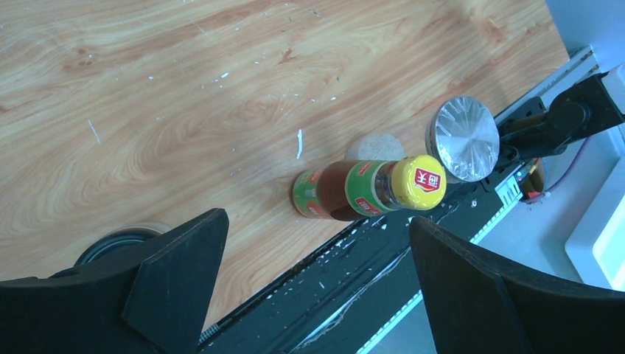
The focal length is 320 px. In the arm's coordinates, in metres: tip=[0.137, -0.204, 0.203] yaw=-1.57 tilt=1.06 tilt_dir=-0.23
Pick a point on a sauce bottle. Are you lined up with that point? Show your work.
Sauce bottle: at (357, 189)
Spot straight below the gripper: (245, 220)
Offset right in the image ≈ 0.052 m
Offset up in the image ≈ 0.023 m
Image right, in the arm's axes = (cos(yaw), sin(yaw)) = (cos(-1.57), sin(-1.57)) = (0.001, -1.000)
Image up, in the arm's axes = (-sin(yaw), cos(yaw)) = (1.000, 0.001)
Move = offset right · image right + offset up · image up = 0.052 · (0.001, -1.000) + 0.023 · (1.000, 0.001) = (0.023, -0.052) m
New position = tip + move = (0.137, -0.204) + (0.023, -0.052) = (0.160, -0.256) m
Length of the move = √(0.023² + (-0.052)²) = 0.057 m
Lined up (within 0.02 m)? 0.057 ≥ 0.02, so no
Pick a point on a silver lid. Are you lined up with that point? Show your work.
Silver lid: at (465, 132)
Spot straight below the gripper: (245, 220)
Offset right in the image ≈ 0.139 m
Offset up in the image ≈ 0.071 m
Image right, in the arm's axes = (cos(yaw), sin(yaw)) = (cos(-1.57), sin(-1.57)) = (0.001, -1.000)
Image up, in the arm's axes = (-sin(yaw), cos(yaw)) = (1.000, 0.001)
Move = offset right · image right + offset up · image up = 0.139 · (0.001, -1.000) + 0.071 · (1.000, 0.001) = (0.071, -0.139) m
New position = tip + move = (0.137, -0.204) + (0.071, -0.139) = (0.208, -0.343) m
Length of the move = √(0.071² + (-0.139)²) = 0.156 m
Lined up (within 0.02 m)? 0.156 ≥ 0.02, so no
